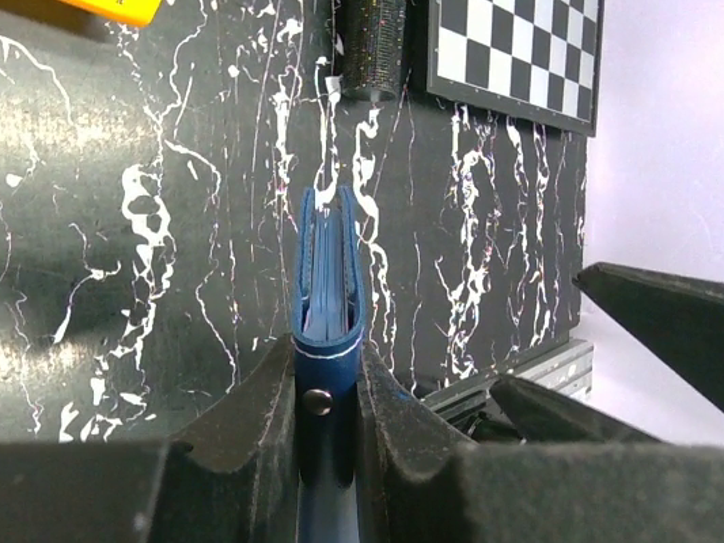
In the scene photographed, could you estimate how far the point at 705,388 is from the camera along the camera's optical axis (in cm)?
18.9

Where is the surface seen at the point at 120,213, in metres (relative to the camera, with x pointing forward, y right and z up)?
(0.270, -0.125, 0.030)

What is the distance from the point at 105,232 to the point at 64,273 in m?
0.029

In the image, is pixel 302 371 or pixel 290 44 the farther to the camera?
pixel 290 44

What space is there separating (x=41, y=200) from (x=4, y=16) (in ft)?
0.264

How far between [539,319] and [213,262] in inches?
17.05

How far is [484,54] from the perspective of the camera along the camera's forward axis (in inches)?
18.01

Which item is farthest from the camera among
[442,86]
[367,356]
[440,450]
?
[442,86]

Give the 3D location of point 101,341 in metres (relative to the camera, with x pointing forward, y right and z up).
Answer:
(0.268, -0.136, -0.036)

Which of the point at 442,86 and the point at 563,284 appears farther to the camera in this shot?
the point at 563,284

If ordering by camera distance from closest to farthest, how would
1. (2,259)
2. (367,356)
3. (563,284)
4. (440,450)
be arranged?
(440,450), (367,356), (2,259), (563,284)

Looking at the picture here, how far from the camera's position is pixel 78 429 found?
26.2cm

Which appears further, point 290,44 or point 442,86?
point 442,86

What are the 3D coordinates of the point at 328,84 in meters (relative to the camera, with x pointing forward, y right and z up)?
(0.364, -0.023, 0.127)

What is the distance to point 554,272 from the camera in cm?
64.1

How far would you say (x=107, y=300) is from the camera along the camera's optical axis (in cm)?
26.9

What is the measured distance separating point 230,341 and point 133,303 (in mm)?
67

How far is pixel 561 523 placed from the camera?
0.101 feet

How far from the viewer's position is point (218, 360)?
32.0cm

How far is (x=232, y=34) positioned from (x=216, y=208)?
101mm

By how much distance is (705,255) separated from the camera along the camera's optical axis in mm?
613

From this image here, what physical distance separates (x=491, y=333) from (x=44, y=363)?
414mm

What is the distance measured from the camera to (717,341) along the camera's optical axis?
0.173m
